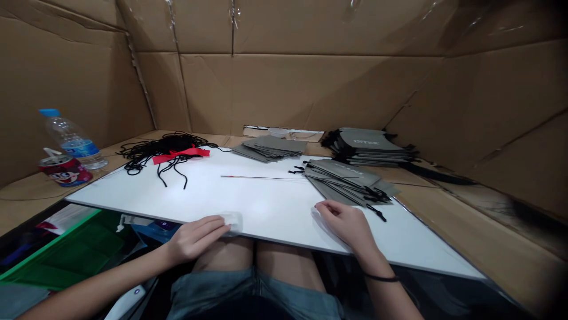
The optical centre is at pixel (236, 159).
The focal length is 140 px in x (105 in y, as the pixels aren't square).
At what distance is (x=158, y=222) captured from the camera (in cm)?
56.9

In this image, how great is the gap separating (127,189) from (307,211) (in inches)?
18.22

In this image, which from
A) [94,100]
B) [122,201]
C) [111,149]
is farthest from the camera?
[111,149]

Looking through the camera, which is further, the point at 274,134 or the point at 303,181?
the point at 274,134

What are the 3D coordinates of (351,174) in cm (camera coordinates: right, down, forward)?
(35.0, 6.2, 42.5)

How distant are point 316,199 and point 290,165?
0.619 ft

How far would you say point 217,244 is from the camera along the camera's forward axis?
352 millimetres

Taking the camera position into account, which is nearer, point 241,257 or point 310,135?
point 241,257

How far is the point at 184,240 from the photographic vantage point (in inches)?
8.39

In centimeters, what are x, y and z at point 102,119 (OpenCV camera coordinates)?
(-50.4, -20.0, 52.8)

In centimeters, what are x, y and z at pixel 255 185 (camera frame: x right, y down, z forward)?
(5.4, 10.1, 40.4)

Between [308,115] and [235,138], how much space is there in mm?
371

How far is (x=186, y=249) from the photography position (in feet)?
0.669

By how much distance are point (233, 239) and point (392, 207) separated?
0.415 metres

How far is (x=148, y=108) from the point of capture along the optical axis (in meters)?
0.713

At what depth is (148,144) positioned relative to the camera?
612 millimetres

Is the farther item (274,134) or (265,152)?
(274,134)

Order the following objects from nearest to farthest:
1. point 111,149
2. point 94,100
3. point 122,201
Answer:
point 122,201 → point 94,100 → point 111,149

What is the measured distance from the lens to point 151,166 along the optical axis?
475 mm

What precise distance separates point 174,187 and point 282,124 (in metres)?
0.603

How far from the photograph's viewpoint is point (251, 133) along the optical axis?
0.765 metres

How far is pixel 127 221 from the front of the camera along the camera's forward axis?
1.777ft

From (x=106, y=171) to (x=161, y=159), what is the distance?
0.160 m
